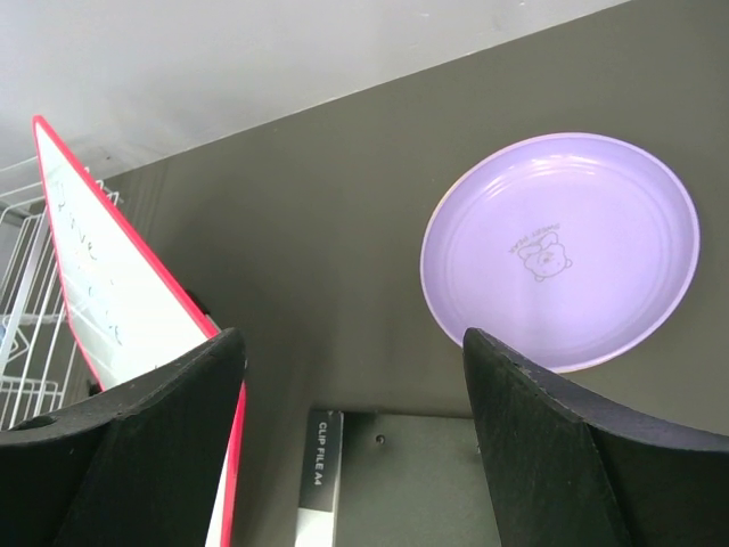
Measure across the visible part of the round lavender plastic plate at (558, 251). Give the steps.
Actual size ≈ 19.6 cm
Edges: (434, 211), (688, 284)
Apparent size = sqrt((688 - 434)^2 + (284 - 211)^2) = 264 px
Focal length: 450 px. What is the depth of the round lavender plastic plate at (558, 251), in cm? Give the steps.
Depth = focal length * actual size / apparent size = 450 * 19.6 / 264 = 33.4 cm
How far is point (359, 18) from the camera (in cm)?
44.8
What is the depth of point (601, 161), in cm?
35.2
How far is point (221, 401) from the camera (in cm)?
12.3
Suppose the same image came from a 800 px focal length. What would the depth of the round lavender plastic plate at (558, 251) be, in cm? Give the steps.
Depth = focal length * actual size / apparent size = 800 * 19.6 / 264 = 59.4 cm
